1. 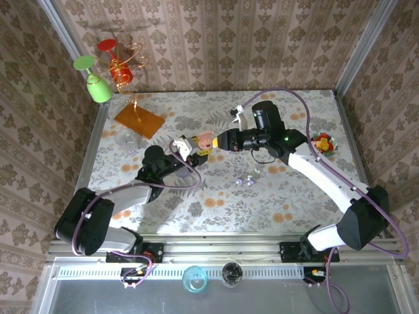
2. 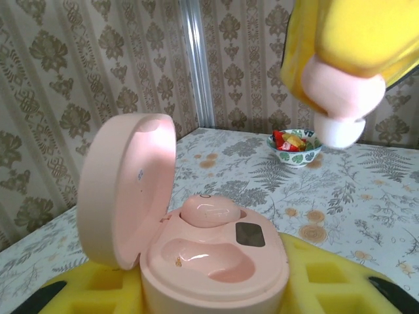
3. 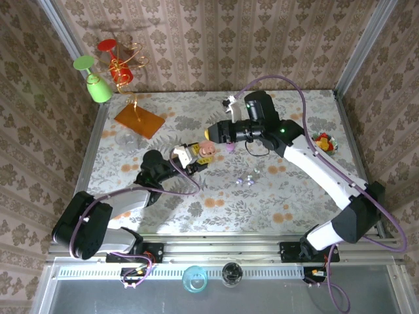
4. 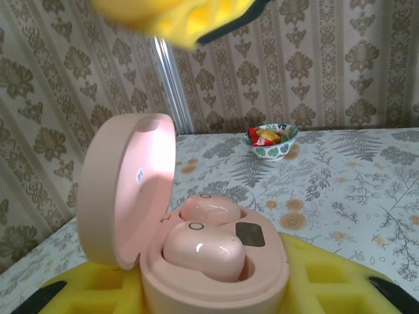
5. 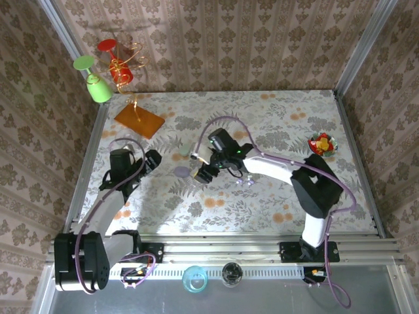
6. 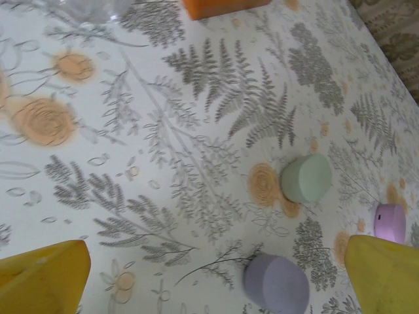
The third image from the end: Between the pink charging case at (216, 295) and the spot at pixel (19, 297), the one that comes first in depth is the pink charging case at (216, 295).
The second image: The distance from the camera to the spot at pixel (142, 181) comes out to 75 millimetres.
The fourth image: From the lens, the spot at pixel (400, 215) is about 352 millimetres away.
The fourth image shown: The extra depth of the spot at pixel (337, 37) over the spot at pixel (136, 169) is 511 millimetres.
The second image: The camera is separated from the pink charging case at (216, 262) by 67 millimetres.
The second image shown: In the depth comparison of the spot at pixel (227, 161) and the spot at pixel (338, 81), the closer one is the spot at pixel (338, 81).
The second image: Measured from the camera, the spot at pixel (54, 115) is 489 millimetres away.
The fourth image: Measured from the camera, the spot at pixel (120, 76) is 678 millimetres away.
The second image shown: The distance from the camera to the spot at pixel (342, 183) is 482 millimetres.
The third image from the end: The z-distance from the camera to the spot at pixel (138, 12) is 71 millimetres.
